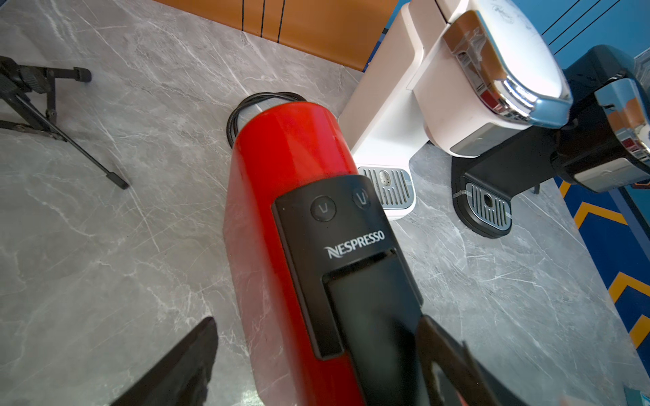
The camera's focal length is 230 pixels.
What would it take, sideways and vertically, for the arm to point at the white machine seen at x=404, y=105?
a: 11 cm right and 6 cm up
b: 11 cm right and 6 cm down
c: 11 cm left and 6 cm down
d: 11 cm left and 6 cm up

a

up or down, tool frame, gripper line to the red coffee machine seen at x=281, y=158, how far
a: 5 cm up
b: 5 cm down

a

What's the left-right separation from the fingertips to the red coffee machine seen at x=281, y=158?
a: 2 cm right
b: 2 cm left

b

